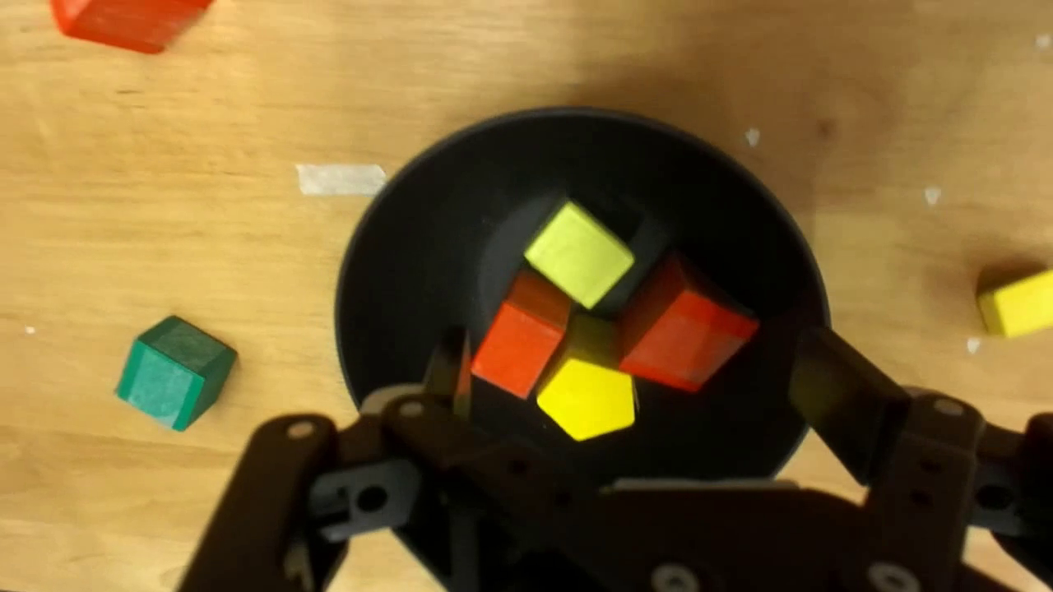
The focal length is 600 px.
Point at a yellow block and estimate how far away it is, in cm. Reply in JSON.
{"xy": [576, 252], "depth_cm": 22.8}
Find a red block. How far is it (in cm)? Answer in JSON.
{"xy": [517, 348], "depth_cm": 23.9}
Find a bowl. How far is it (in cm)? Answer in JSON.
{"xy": [458, 212], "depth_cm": 24.3}
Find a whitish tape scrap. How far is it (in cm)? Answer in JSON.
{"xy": [327, 179], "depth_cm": 26.6}
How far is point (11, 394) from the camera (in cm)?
34.7
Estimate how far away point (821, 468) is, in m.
0.291
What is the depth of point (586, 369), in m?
0.235
